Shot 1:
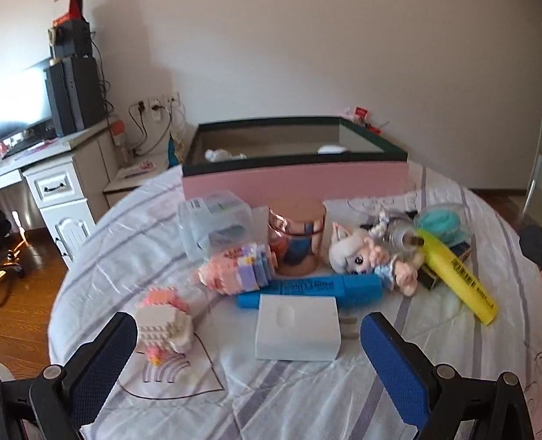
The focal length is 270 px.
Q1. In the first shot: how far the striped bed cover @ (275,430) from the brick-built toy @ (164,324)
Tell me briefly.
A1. Best guess: 8.8 centimeters.

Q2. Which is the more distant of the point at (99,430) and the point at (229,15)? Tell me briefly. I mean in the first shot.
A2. That would be the point at (229,15).

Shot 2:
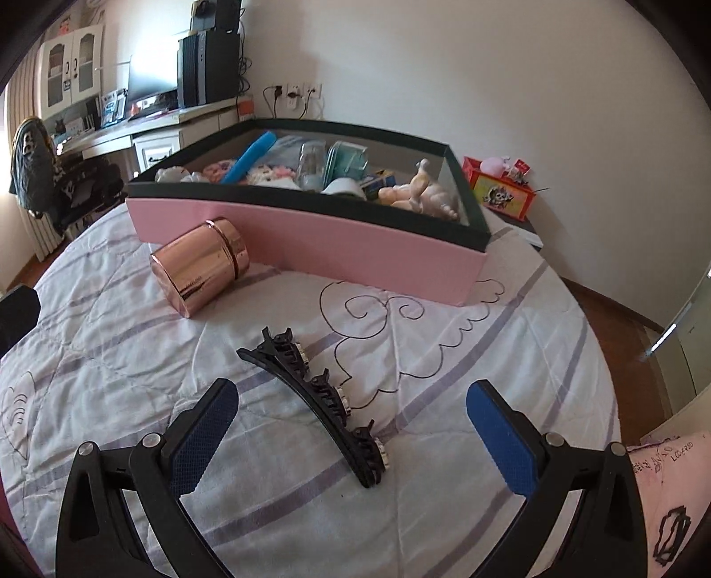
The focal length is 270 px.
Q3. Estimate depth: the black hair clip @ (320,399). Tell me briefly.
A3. The depth is 11.6 centimeters.

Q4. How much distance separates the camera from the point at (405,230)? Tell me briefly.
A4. 14.8 centimeters from the camera.

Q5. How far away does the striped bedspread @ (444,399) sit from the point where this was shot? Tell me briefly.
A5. Its depth is about 12.9 centimeters.

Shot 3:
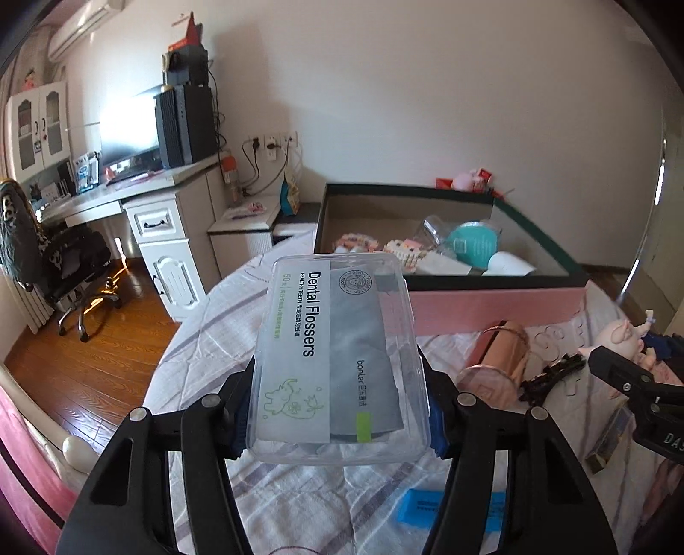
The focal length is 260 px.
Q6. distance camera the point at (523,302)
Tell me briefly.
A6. It's roughly 18.6 centimeters from the lens.

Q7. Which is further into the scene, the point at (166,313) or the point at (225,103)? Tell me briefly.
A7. That would be the point at (166,313).

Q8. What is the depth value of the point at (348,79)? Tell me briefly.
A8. Around 99.3 centimeters.

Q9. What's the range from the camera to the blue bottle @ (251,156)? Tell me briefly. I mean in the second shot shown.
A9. Around 22.9 centimeters.

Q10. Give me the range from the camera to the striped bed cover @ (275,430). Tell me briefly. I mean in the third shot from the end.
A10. It's roughly 10.8 centimeters from the lens.

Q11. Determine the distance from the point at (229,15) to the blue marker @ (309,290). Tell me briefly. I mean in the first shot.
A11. Close to 147.0 centimeters.

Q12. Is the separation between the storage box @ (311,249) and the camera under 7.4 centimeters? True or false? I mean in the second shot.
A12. False

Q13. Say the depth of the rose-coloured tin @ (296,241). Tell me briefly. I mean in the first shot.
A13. The depth is 20.7 centimeters.

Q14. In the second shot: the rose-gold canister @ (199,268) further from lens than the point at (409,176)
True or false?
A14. False

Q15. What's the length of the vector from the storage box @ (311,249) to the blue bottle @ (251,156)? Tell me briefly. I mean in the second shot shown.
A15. Roughly 14.5 centimeters in a straight line.

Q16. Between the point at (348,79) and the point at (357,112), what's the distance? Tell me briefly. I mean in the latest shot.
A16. It's about 18.5 centimeters.

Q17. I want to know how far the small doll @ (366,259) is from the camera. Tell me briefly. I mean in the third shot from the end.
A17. 19.0 centimeters or so.

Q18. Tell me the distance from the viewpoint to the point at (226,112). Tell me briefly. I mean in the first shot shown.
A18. It's 137.3 centimeters away.

